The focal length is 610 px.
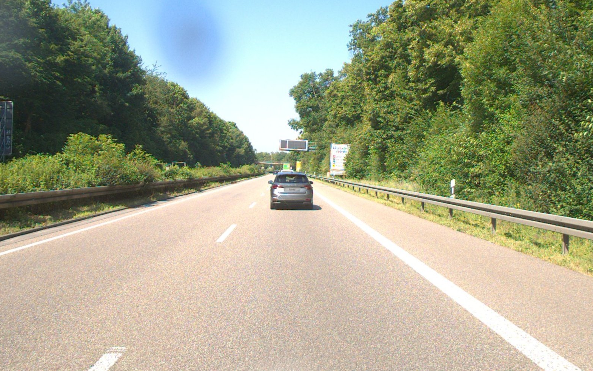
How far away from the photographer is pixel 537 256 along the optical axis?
38.0 ft

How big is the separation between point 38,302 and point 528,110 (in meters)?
17.5

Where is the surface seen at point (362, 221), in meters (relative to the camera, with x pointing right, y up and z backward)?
(2.11, -1.07, -19.36)

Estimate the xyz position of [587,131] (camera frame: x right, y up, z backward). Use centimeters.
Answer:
(731, 129, -1518)

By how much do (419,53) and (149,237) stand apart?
1200 inches

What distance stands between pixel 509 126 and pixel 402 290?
47.7ft

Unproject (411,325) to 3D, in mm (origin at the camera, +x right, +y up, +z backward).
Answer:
(1181, -1364, -6275)

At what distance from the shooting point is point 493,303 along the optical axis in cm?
734

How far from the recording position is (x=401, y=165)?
4271 cm

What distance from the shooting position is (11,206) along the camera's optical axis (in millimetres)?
14777

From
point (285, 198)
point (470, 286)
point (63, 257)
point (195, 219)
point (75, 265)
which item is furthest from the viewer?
point (285, 198)

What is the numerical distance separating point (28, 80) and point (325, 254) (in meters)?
47.0

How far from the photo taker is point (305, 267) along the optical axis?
32.5 feet

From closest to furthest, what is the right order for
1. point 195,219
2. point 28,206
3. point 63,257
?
point 63,257 → point 28,206 → point 195,219

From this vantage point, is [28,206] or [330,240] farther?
[28,206]

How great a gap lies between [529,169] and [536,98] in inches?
92.2

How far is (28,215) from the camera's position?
53.7 feet

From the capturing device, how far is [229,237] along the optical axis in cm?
1427

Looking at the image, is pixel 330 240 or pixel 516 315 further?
pixel 330 240

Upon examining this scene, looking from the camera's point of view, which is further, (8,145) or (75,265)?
(8,145)

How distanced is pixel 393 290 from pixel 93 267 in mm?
4746

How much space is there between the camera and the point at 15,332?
5736 mm

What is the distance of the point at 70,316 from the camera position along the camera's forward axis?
6.51m
